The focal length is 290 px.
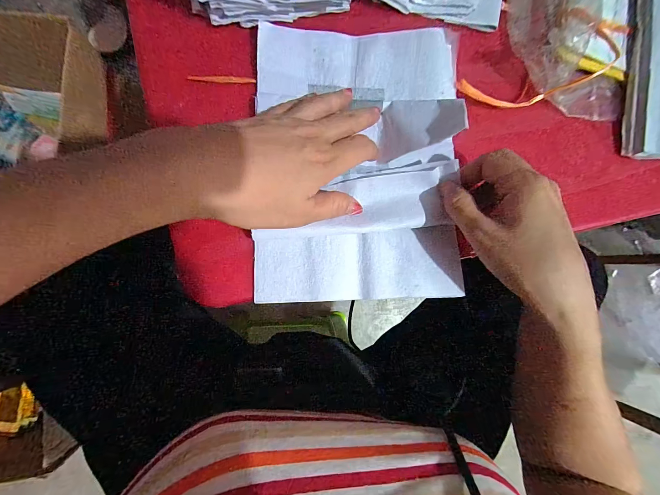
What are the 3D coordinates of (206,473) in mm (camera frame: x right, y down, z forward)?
(-65, 118, 150)

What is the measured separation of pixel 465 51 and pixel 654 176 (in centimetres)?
24.4

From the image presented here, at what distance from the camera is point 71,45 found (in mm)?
463

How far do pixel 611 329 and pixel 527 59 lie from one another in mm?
1050

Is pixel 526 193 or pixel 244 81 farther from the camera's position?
pixel 244 81

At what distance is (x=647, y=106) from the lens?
0.934 feet

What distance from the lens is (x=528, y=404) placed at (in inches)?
10.52

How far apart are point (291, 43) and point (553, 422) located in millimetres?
396

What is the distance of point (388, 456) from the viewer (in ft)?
0.602

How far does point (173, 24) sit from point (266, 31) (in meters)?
0.075

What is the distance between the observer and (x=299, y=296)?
23.5cm

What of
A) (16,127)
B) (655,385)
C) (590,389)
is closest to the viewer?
(590,389)

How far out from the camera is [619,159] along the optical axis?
0.299 meters

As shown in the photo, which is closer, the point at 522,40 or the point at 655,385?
the point at 522,40

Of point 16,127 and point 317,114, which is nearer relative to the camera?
point 317,114

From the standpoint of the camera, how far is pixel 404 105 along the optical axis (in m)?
0.256

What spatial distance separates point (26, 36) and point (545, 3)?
103.0 cm

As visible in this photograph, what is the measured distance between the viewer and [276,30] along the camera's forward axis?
24.5 cm

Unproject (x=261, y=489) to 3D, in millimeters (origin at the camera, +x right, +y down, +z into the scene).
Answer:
(-35, 125, 148)

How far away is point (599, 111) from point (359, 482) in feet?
1.322

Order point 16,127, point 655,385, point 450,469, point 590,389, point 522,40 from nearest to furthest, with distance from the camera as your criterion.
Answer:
point 450,469
point 590,389
point 522,40
point 16,127
point 655,385

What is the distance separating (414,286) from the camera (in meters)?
0.245

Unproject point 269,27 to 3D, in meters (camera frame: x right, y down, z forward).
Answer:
(-0.051, -0.187, 0.243)
